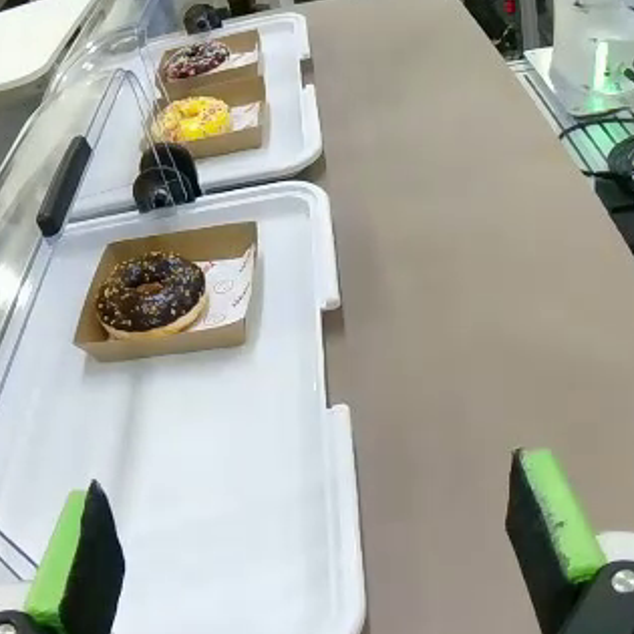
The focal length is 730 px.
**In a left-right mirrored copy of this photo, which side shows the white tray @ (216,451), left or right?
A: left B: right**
B

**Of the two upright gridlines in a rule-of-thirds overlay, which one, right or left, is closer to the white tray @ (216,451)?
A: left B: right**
A

